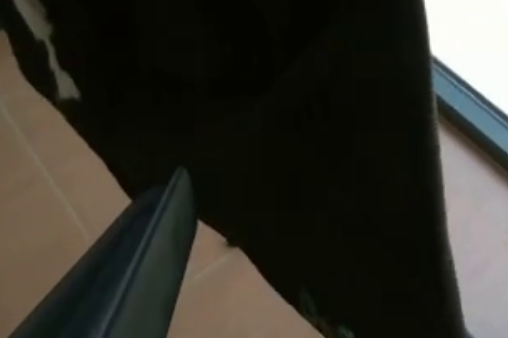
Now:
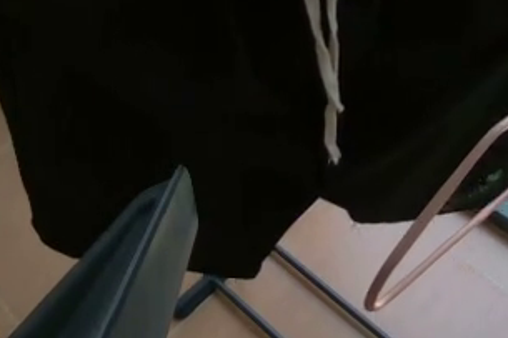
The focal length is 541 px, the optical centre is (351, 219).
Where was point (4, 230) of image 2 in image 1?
[76, 138]
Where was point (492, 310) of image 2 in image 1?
out of view
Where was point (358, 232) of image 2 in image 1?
hidden
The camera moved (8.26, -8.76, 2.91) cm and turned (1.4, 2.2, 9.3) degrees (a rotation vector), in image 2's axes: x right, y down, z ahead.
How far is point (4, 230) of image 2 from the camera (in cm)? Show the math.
In image 1: (76, 138)
Lens distortion: too large to triangulate
Estimated depth ≈ 138.7 cm
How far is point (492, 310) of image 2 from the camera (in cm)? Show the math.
In image 1: out of view, so can't triangulate
Estimated depth ≈ 122.4 cm
